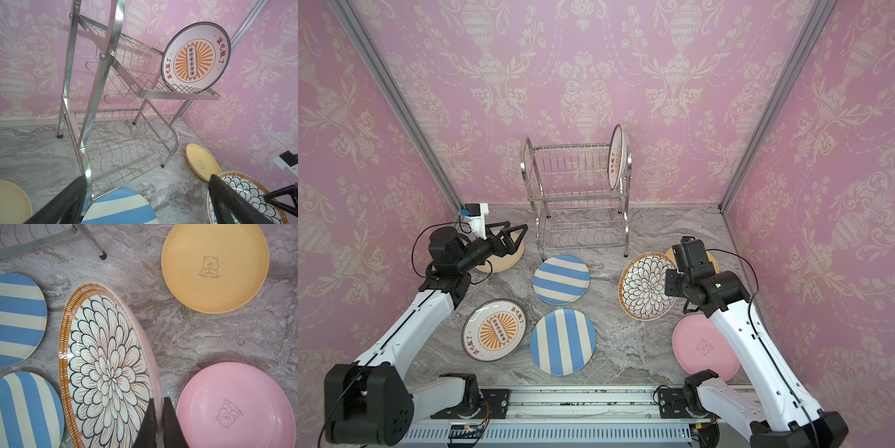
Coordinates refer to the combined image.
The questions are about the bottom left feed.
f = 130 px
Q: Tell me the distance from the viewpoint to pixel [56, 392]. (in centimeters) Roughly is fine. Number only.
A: 30
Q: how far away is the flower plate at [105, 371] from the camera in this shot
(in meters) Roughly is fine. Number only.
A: 0.18
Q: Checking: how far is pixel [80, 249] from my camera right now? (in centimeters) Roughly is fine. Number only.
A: 31
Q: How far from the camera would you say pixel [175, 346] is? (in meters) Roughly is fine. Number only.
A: 0.26
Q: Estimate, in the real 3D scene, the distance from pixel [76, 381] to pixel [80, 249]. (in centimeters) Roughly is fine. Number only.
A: 28
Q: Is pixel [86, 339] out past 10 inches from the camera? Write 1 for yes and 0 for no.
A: 0
